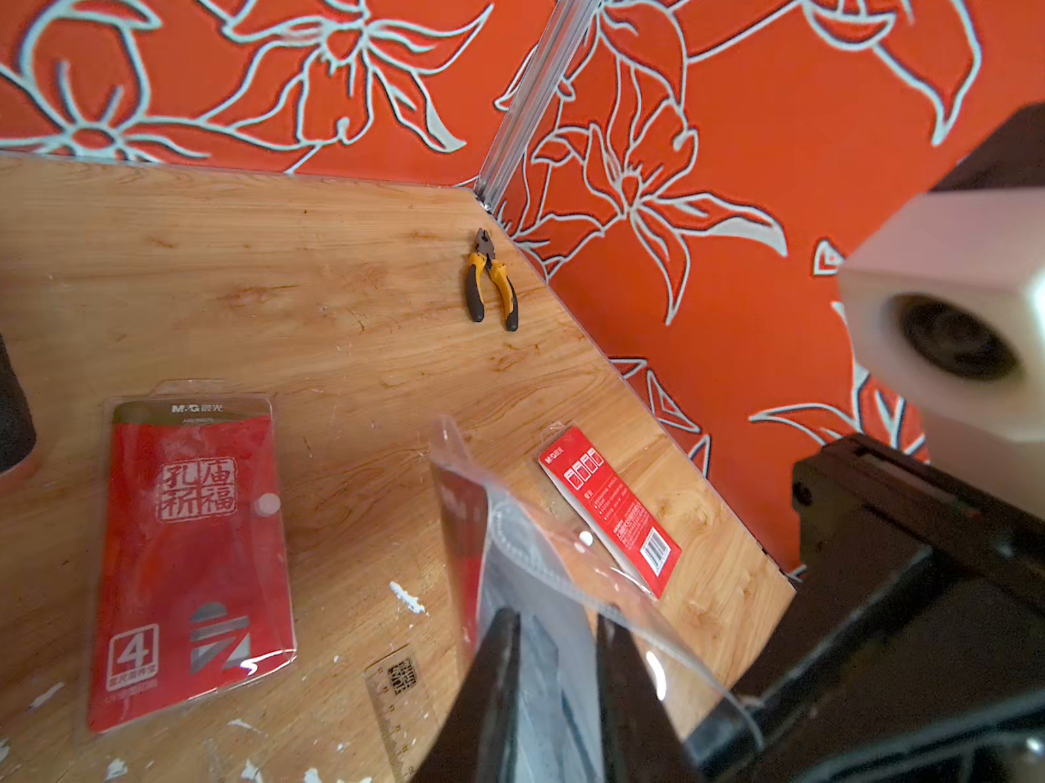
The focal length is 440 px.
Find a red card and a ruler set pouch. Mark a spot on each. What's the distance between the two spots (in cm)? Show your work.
Red card: at (582, 474), depth ~ 43.2 cm
Ruler set pouch: at (194, 607), depth ~ 22.5 cm
Gap in the image plane ~ 21.4 cm
Depth gap = 43.2 - 22.5 = 20.7 cm
Total distance = sqrt(gap in the image plane**2 + depth gap**2) = sqrt(21.4**2 + 20.7**2) = 29.8 cm
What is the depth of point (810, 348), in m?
0.52
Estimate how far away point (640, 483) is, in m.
0.49
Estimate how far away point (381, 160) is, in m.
0.56
